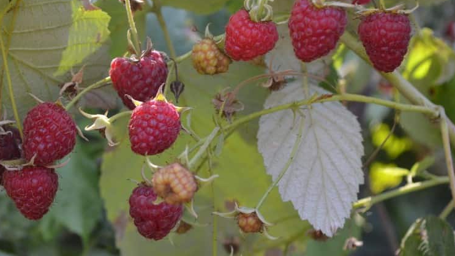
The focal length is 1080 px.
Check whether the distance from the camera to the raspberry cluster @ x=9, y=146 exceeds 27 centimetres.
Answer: yes
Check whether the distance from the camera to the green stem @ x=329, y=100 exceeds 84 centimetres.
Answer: no
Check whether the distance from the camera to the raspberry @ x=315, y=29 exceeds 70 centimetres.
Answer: no
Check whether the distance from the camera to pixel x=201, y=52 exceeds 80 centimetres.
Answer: no
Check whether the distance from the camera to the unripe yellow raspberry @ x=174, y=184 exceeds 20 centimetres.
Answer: yes
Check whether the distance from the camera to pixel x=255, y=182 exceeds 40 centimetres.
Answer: yes
